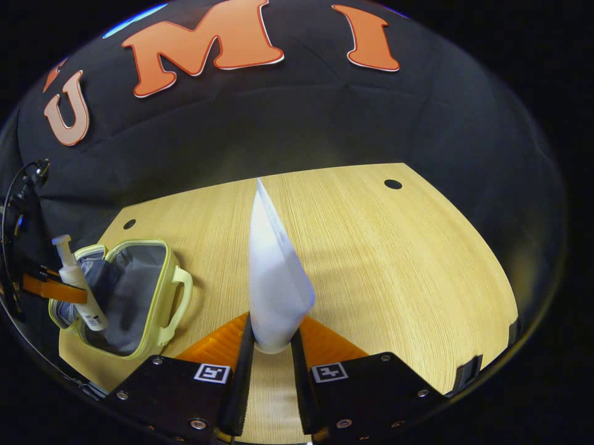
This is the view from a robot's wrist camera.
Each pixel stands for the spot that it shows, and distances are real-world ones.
how far away is the spot at (292, 178) from the spot at (133, 277)
Round it. Don't use digits. -> Fifty-three centimetres
At what distance from the camera does the spot at (108, 217) appear? Round it. Don't use digits. -> Fifty-three centimetres
Which is the more distant of the spot at (106, 164) and the spot at (133, 277)? -> The spot at (106, 164)
I want to know how far the spot at (418, 262) is from the camera. Round it. Don't use digits. -> Thirty-three centimetres
